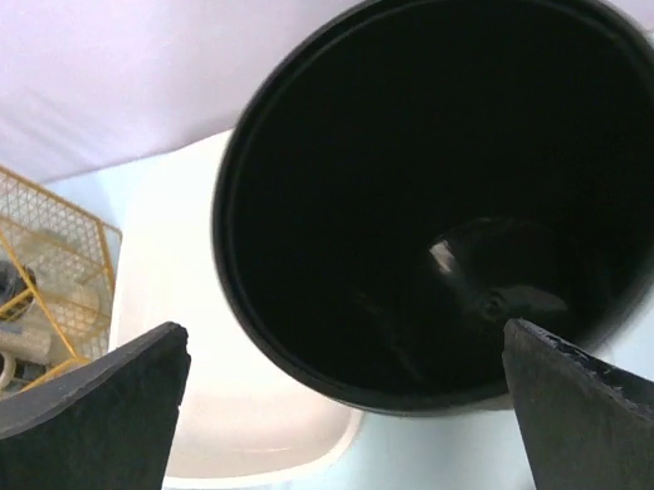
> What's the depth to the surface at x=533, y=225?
Approximately 493 mm.
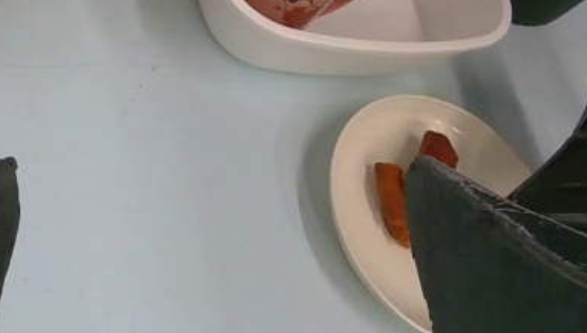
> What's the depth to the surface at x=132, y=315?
Approximately 405 mm.
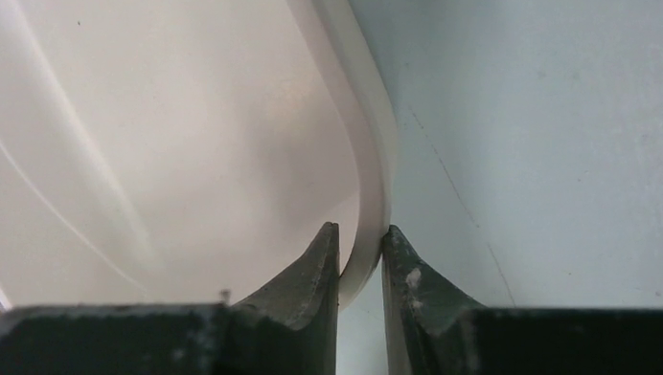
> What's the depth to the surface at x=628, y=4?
Approximately 144 mm.
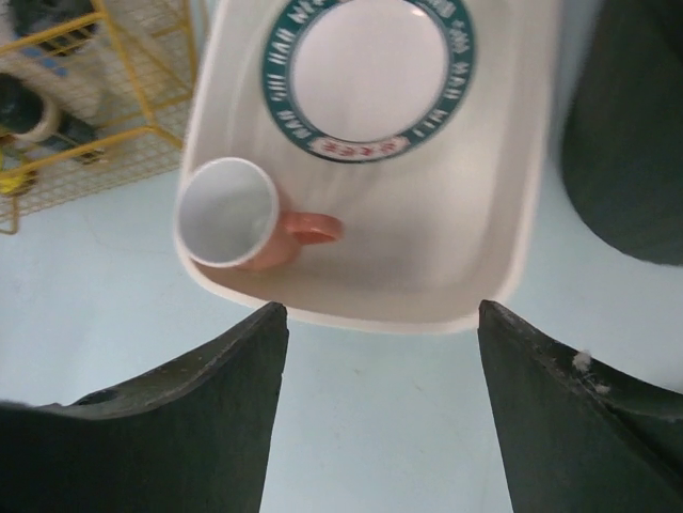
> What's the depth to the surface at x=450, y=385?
Approximately 377 mm.
